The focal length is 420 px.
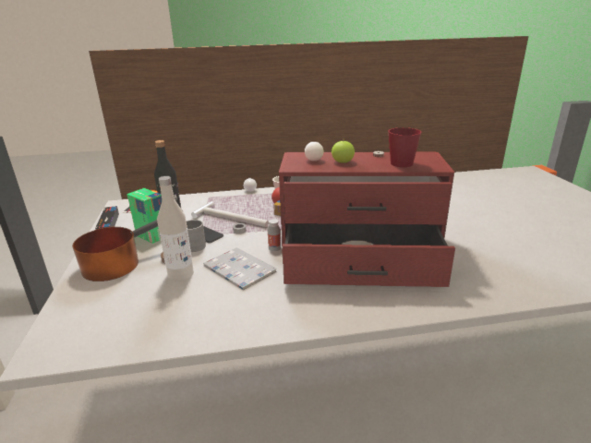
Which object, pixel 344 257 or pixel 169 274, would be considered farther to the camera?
pixel 169 274

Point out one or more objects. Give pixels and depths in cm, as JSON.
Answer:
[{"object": "bottle", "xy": [273, 235], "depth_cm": 132.1}, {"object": "pot", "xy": [111, 259], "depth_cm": 119.1}, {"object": "box", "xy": [108, 217], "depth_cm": 152.3}, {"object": "ball", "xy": [314, 151], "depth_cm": 122.1}]

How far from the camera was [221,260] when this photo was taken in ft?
4.200

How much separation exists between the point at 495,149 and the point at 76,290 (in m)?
2.083

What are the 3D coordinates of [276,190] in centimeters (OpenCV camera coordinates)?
(-7.4, -12.1, 163.1)

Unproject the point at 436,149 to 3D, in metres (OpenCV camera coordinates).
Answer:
(0.737, -0.379, 2.182)

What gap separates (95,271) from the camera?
119.5 cm

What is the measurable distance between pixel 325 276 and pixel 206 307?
326 millimetres

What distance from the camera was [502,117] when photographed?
216.8 centimetres

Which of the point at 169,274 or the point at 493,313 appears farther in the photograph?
the point at 169,274

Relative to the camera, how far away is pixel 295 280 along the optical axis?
1.145 metres

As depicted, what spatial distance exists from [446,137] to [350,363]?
1.261 m

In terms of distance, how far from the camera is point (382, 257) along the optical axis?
1095mm

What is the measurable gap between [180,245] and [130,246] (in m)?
0.185

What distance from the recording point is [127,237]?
1.319 m

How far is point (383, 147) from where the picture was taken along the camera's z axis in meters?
2.128

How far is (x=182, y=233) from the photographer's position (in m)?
1.153

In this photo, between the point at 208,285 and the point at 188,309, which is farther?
the point at 208,285
